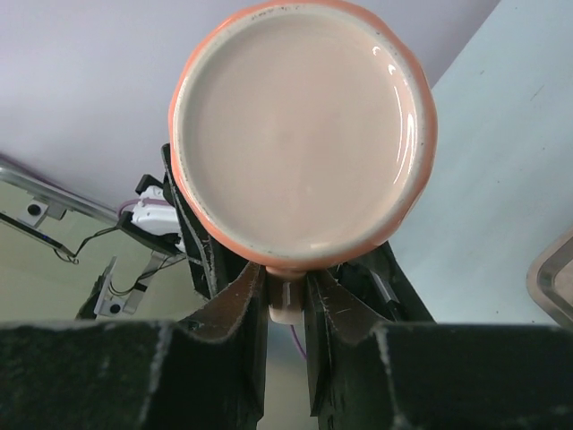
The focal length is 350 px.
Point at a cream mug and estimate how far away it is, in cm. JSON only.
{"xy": [303, 123], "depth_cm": 9.9}
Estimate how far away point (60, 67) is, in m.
0.64
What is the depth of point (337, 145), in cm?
9.9
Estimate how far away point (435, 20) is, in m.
0.69
